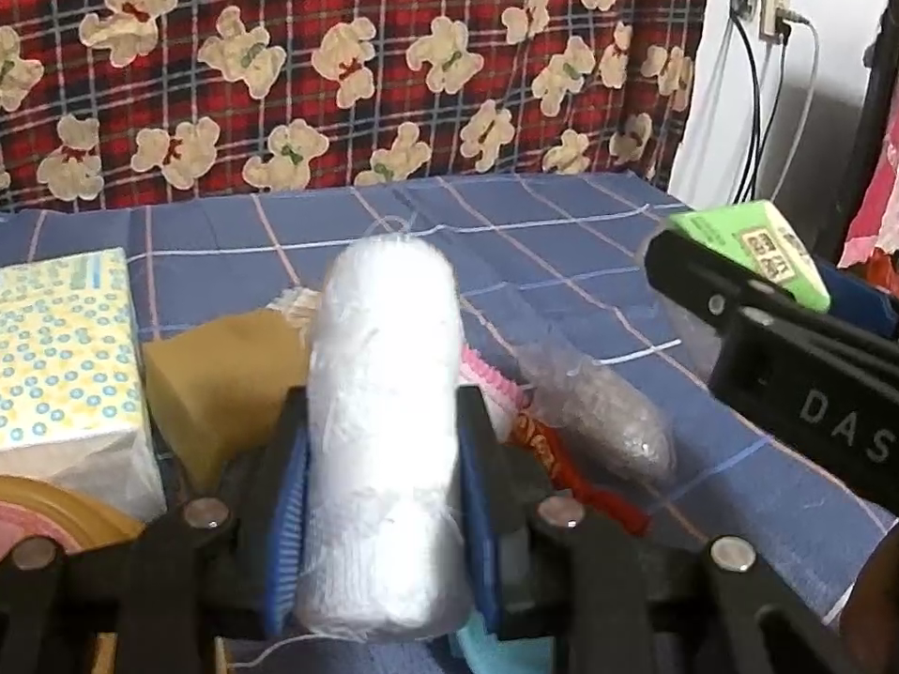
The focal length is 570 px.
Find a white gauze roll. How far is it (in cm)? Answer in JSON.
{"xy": [387, 568], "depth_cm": 7.8}
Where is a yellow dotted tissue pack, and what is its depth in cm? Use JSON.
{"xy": [32, 386], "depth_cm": 16.0}
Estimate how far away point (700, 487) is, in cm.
21.1
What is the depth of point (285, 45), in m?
0.443
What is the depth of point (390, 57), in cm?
48.3
